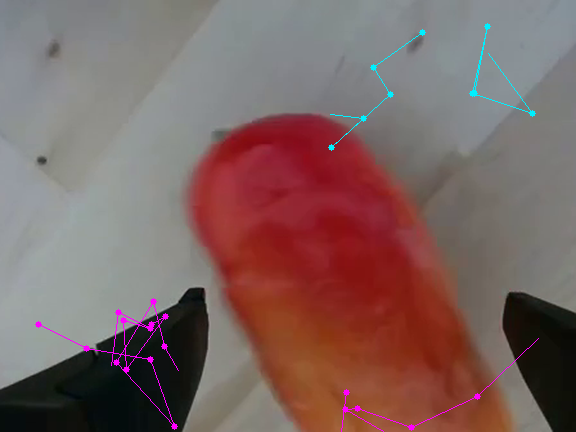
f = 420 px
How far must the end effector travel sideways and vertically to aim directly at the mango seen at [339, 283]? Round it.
Left: 0.00 m, up: 0.01 m
